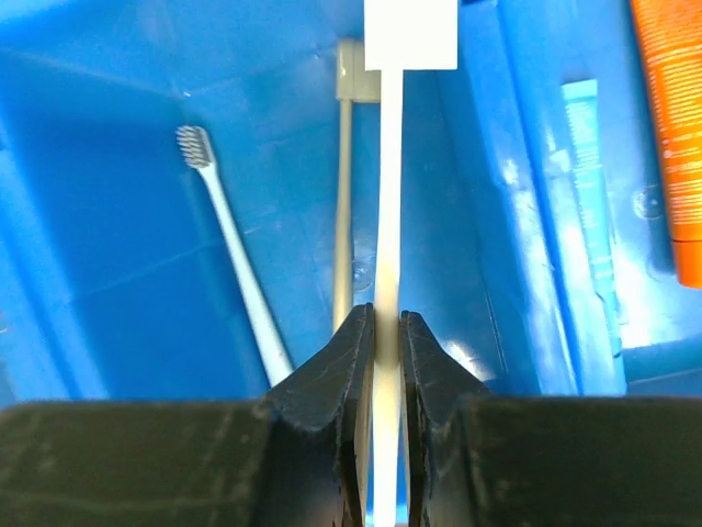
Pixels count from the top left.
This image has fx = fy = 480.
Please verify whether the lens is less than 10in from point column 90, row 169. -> Yes.
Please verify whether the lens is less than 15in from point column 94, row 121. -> Yes.
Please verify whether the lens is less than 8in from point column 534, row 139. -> Yes.
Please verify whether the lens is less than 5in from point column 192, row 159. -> No.
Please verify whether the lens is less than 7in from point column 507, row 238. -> Yes.
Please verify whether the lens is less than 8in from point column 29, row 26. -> Yes.
